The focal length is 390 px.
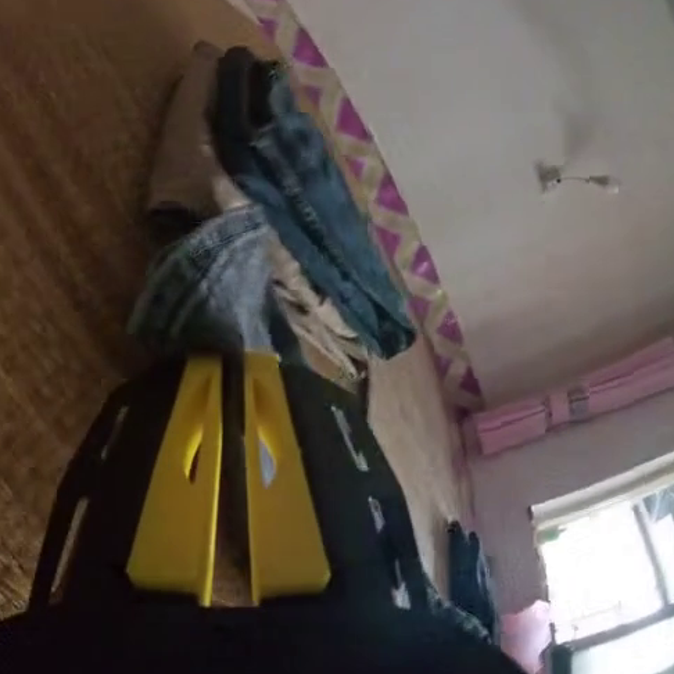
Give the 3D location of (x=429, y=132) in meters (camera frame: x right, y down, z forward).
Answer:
(0.459, -0.925, 1.681)

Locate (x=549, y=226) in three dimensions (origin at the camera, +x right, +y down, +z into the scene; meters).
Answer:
(1.096, -0.544, 1.845)

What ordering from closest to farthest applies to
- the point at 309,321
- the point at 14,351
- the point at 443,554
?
1. the point at 14,351
2. the point at 309,321
3. the point at 443,554

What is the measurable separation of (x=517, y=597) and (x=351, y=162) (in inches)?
83.45

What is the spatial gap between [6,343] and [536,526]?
2.19m

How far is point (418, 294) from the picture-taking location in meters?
2.09

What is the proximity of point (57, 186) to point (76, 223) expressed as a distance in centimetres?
2.7

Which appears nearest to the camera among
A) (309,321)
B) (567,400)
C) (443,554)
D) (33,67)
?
(33,67)

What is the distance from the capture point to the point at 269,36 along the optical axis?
1.41 meters

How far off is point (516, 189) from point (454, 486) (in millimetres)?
1369

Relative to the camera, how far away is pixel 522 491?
187.9 centimetres

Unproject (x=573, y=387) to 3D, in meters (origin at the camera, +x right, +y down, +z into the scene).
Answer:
(1.329, 0.263, 2.020)

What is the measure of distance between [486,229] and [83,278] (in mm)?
1989

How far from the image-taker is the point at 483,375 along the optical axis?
7.559 ft

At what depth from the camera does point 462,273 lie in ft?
6.62

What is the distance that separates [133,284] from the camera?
0.709ft

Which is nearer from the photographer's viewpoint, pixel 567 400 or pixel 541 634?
pixel 541 634

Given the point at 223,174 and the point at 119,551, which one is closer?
the point at 119,551

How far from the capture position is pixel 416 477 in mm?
823

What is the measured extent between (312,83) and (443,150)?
26.05 inches

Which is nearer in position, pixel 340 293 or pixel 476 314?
pixel 340 293

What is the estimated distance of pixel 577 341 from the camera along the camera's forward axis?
2119 millimetres

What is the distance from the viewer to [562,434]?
199.0 centimetres
